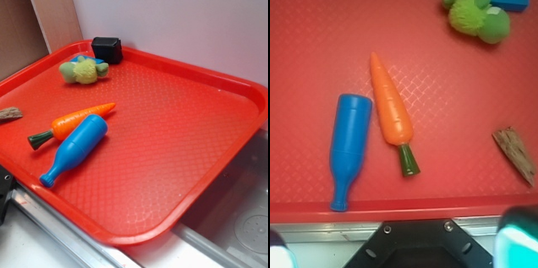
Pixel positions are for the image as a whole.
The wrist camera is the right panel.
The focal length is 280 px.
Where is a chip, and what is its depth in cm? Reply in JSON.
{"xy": [515, 153], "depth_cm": 28.9}
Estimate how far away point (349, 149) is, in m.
0.270
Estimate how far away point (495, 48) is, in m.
0.305
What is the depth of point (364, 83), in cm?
30.0
